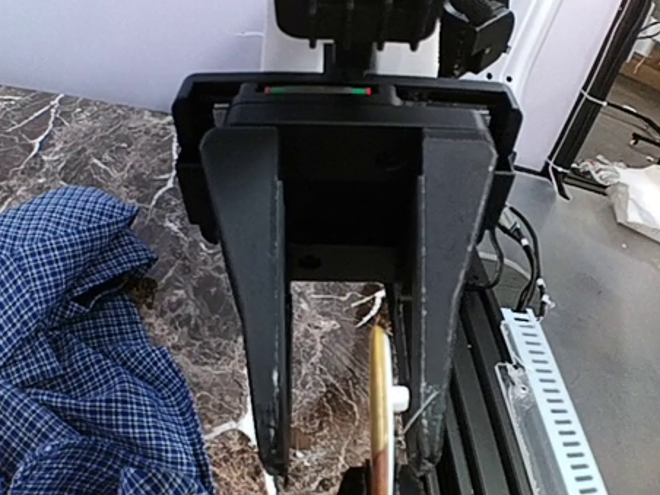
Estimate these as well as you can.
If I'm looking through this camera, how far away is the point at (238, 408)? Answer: around 320 mm
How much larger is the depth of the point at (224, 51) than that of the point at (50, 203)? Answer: around 282 mm
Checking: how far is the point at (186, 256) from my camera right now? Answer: around 417 mm
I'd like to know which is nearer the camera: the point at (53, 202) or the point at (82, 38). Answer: the point at (53, 202)
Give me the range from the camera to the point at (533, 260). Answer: around 513 mm
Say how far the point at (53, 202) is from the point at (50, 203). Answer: around 4 mm
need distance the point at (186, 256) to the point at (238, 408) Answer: around 152 mm
